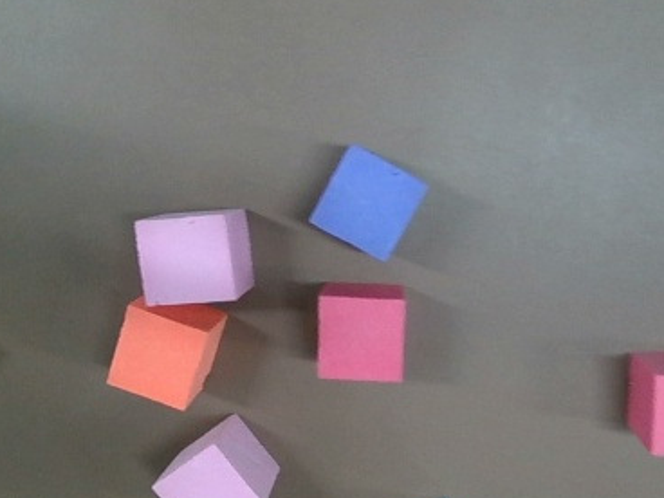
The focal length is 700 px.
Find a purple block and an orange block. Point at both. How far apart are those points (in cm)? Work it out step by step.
Purple block: pixel (195, 260), depth ≈ 47.5 cm
Orange block: pixel (168, 341), depth ≈ 48.6 cm
Offset across the image ≈ 6.0 cm
Depth offset = 48.6 - 47.5 = 1.1 cm
Straight-line distance = √(offset across the image² + depth offset²) = √(6.0² + 1.1²) = 6.1 cm
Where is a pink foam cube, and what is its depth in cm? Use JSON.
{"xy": [221, 480], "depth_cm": 50.0}
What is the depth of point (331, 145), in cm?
51.5
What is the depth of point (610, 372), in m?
0.54
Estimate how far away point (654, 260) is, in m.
0.53
